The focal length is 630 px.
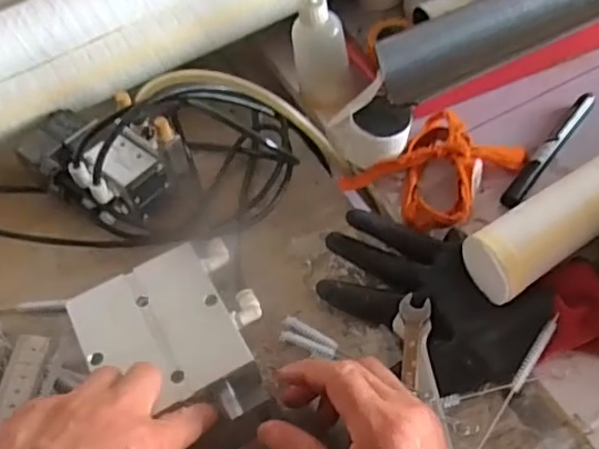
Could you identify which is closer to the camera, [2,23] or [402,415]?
[402,415]

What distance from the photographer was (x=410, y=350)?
17.29 inches

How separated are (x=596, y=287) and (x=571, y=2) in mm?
256

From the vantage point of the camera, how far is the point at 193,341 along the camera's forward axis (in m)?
0.42

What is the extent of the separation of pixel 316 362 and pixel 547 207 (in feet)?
0.65

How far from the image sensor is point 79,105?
566 mm

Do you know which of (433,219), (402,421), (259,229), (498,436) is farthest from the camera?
(259,229)

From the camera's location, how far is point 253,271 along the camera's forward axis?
19.60 inches

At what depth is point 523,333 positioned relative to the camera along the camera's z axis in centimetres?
42.3

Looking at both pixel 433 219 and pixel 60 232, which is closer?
pixel 433 219

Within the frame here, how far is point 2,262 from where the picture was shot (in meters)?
0.54

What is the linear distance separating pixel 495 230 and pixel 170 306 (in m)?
0.23

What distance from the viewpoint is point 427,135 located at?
538 mm

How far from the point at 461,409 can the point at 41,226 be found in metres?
0.38

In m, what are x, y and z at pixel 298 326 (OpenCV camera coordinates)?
(-0.001, 0.076, 0.471)

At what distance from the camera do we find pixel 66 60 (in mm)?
557

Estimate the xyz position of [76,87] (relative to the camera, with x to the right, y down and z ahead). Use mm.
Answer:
(-194, -120, 563)

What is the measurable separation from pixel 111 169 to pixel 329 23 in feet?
0.70

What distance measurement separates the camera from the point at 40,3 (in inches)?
20.61

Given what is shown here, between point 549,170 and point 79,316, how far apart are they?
15.21 inches

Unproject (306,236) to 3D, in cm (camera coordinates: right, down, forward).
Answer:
(0.6, 1.0, 52.3)

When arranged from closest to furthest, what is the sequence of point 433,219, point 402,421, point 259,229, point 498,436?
1. point 402,421
2. point 498,436
3. point 433,219
4. point 259,229

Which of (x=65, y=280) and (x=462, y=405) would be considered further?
(x=65, y=280)
